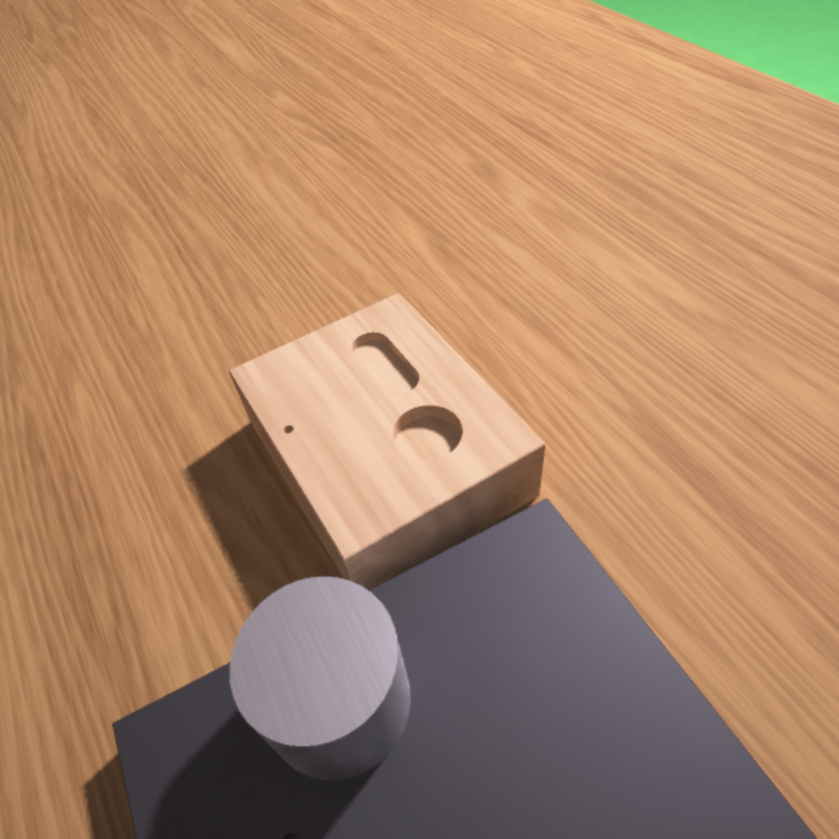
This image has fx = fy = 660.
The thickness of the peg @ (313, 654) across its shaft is 1.7 inches.
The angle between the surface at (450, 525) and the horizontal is 90°.
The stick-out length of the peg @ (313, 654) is 1.5 inches.
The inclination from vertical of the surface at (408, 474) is 90°.
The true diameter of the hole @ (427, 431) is 1.0 inches.
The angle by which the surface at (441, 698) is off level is 0°.
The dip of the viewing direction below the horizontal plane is 50°.
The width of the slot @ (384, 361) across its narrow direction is 0.6 inches.
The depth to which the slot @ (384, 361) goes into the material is 0.2 inches.
